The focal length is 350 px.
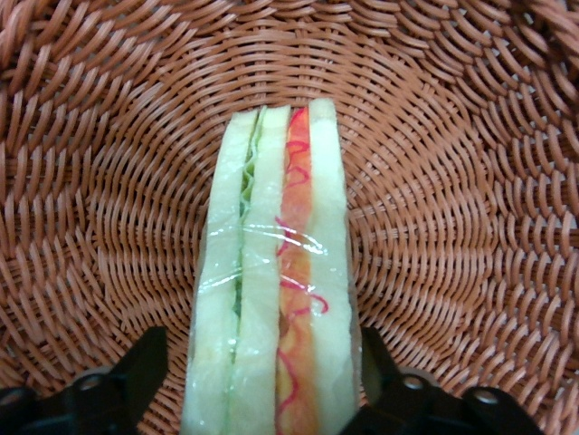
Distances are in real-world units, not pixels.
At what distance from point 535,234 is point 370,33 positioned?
12.1cm

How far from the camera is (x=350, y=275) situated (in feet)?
0.377

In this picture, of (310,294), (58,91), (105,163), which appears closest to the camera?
(310,294)

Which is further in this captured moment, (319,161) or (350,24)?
(350,24)

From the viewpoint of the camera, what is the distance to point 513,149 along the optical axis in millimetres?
161

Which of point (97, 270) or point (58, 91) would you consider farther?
point (97, 270)

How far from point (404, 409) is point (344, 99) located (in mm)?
132

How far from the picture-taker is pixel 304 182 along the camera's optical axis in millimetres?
124

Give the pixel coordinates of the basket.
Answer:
(471, 181)

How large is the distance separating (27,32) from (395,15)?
14.6 centimetres

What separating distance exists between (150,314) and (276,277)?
0.124 metres

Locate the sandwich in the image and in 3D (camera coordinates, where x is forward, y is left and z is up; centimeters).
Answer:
(271, 299), at (10.5, 0.6, -2.3)

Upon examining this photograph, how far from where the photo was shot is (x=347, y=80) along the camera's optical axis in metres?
0.166

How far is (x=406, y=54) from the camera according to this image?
0.531 feet

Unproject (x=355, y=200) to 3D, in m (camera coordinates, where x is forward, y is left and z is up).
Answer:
(0.180, -0.033, 0.011)

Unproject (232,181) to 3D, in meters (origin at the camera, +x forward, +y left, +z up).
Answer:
(0.130, 0.022, 0.015)

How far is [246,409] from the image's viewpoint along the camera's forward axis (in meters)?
0.093

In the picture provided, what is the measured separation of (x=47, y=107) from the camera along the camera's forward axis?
0.498 ft

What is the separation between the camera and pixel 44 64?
0.141 meters
